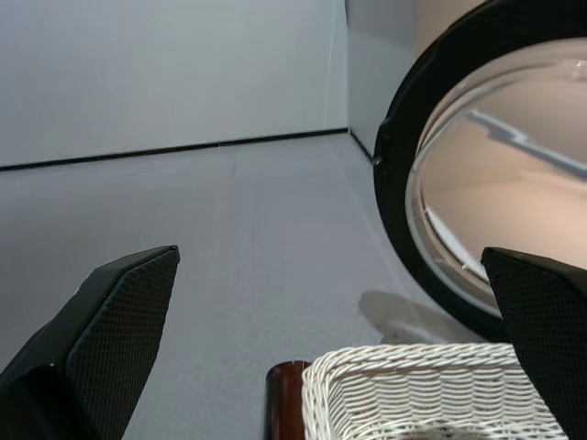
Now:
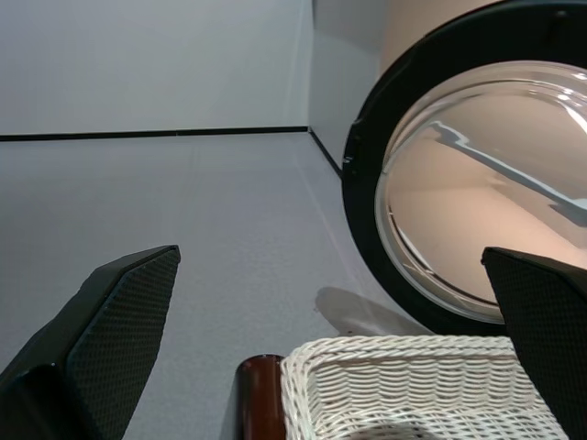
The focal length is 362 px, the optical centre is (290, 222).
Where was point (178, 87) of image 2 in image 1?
[218, 99]
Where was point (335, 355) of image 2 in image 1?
[358, 364]
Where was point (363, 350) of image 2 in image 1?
[388, 359]
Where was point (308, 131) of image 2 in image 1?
[348, 132]
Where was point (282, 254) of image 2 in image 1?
[324, 257]
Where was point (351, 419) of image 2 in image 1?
[380, 430]
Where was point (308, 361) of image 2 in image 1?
[330, 371]
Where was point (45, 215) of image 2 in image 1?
[102, 229]
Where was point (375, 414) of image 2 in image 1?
[406, 426]
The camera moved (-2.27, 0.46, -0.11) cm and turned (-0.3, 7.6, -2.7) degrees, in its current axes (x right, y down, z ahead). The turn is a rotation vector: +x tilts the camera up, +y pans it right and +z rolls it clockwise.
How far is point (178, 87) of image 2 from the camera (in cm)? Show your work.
Match in image 1: (218, 99)
Lens distortion: small
Without the rotation = (218, 99) rotated by (0.3, -7.6, 2.7) degrees = (173, 88)
Parallax in x = 173 - 178 = -5 px, too small to triangulate
Depth by eye ~ 169.9 cm
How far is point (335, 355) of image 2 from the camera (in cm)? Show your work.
Match in image 1: (358, 364)
Lens distortion: small
Without the rotation = (358, 364) rotated by (0.3, -7.6, 2.7) degrees = (303, 362)
Parallax in x = 303 - 335 = -32 px
Pixels from centre = 303 - 290 = 13 px
Depth = (focal length * move right - pixels from centre * move ahead) / parallax = (362 * (-2.27) - 13 * (-0.11)) / (-32) = (-821.74 - (-1.43)) / (-32) = -820.31 / (-32) = 25.6 cm
